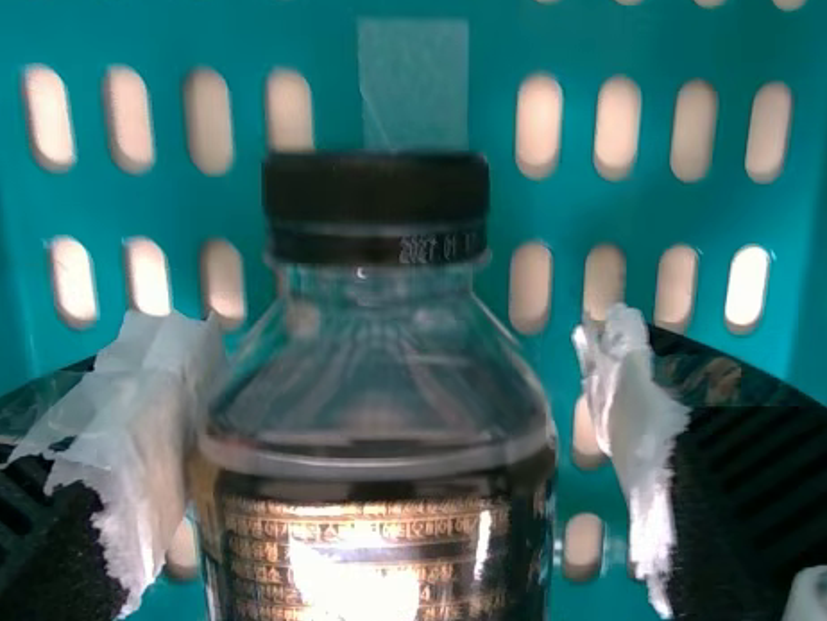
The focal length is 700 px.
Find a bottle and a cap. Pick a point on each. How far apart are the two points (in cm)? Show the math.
Bottle: pixel (373, 469), depth ≈ 10.8 cm
Cap: pixel (337, 206), depth ≈ 11.3 cm
Difference in the image plane ≈ 4.2 cm
Depth difference = 11.3 - 10.8 = 0.5 cm
Distance = √(difference in the image plane² + depth difference²) = √(4.2² + 0.5²) = 4.2 cm
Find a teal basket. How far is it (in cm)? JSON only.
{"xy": [711, 108], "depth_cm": 16.1}
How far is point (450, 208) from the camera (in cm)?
11.6
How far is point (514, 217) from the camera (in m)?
0.17
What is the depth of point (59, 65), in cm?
15.2
